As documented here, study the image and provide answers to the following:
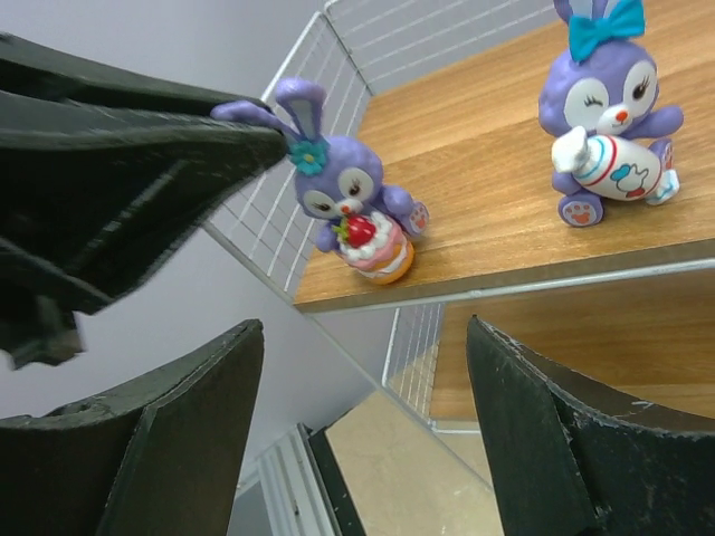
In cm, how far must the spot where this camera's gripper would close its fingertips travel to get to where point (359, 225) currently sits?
4.5

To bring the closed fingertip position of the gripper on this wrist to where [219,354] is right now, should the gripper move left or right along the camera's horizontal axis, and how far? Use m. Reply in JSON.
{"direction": "left", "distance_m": 0.035}

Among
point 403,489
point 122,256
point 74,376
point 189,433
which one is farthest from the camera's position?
point 403,489

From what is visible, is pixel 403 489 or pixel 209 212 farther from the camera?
pixel 403 489

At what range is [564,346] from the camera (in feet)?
1.015

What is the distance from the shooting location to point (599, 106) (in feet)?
0.436

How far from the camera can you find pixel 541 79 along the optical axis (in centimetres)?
23.1

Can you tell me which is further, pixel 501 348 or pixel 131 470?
pixel 501 348

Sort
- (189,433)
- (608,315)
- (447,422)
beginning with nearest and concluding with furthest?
(189,433) → (608,315) → (447,422)

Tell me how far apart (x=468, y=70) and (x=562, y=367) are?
0.236 m

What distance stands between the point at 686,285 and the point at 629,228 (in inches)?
7.37

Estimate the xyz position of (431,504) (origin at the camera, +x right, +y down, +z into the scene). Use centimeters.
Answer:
(8.1, 28.4, 54.0)

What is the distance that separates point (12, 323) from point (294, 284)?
0.121 metres

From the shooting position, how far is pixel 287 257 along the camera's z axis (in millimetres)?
226

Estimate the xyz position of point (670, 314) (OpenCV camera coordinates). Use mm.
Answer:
(199, 26, 284)

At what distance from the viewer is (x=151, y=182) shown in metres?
0.127

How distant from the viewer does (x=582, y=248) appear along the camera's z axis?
0.507 feet

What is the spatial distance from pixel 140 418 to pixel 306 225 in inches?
7.16

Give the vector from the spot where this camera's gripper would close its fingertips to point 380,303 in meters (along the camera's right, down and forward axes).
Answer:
(0.008, -0.005, 0.052)

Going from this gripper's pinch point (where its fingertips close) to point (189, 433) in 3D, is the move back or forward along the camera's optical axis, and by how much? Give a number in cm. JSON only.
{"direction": "back", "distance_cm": 6.1}

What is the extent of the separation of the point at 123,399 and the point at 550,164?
180 mm

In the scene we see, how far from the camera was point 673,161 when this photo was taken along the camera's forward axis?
15.7cm

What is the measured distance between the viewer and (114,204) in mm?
125

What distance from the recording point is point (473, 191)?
20.4cm

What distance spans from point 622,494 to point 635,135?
0.415 ft

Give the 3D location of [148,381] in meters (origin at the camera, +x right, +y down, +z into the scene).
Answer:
(-0.045, 0.022, 0.090)

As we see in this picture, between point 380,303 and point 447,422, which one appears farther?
point 447,422
